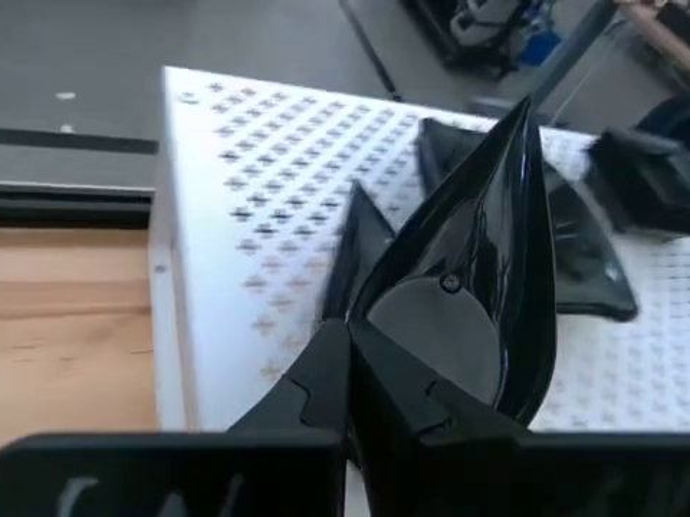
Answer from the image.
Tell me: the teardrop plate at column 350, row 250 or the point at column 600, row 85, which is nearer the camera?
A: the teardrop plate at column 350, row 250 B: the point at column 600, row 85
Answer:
A
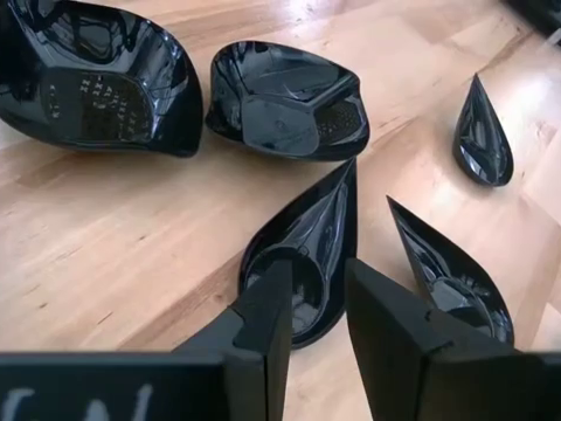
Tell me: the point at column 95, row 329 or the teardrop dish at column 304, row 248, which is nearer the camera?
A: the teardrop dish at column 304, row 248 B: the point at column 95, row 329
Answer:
B
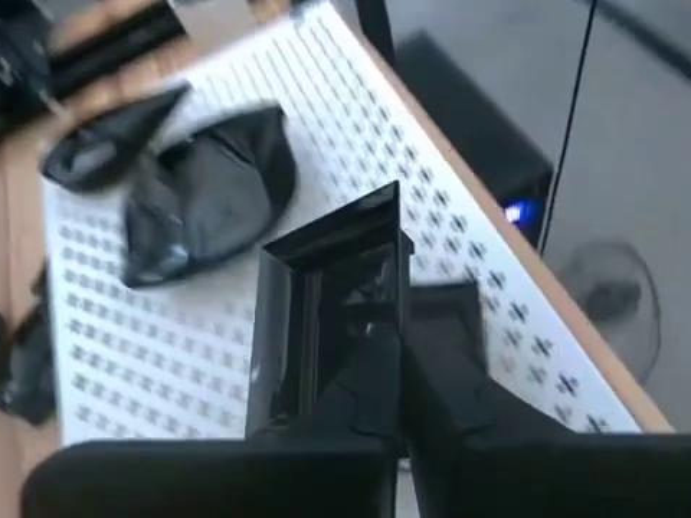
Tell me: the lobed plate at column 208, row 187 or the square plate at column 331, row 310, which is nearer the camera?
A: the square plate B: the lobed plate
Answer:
A
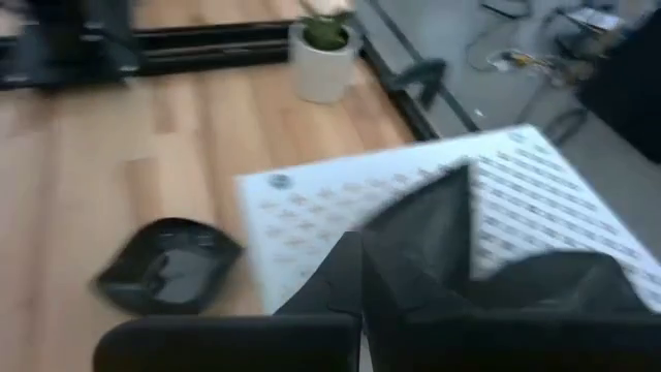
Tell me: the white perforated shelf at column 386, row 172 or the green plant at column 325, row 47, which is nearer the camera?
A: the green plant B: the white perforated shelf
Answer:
B
